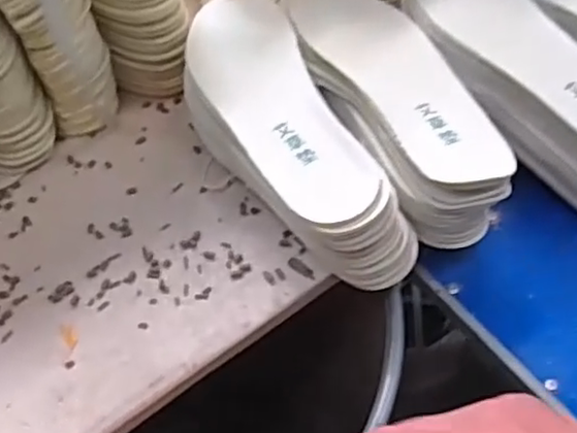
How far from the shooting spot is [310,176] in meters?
0.434

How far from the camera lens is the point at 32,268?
19.35 inches

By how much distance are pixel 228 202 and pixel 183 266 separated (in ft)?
0.216

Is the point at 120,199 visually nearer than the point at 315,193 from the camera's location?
No

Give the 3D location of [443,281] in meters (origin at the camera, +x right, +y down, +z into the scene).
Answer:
(0.119, 0.050, 0.508)

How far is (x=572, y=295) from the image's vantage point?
50.0cm

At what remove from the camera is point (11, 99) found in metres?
0.497

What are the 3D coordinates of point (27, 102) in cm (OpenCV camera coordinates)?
(-20.4, -8.9, 51.5)

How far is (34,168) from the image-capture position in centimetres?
55.1

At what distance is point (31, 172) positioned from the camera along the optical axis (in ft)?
1.799

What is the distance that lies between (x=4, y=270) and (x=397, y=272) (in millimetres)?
290

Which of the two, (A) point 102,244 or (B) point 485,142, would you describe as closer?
(B) point 485,142

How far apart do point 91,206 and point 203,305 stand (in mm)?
131

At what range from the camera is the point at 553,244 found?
0.525 meters

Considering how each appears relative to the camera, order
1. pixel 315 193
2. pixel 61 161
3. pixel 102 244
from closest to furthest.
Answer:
1. pixel 315 193
2. pixel 102 244
3. pixel 61 161

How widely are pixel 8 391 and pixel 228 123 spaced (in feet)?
0.759

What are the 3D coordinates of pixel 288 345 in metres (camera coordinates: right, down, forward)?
(0.000, 0.176, 0.899)

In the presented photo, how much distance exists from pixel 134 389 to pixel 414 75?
0.302 metres

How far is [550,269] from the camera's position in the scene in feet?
1.680

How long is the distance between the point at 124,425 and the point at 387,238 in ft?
0.682

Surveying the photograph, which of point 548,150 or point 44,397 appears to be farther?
point 548,150

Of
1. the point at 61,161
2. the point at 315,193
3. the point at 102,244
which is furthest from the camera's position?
the point at 61,161

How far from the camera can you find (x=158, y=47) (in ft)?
1.757
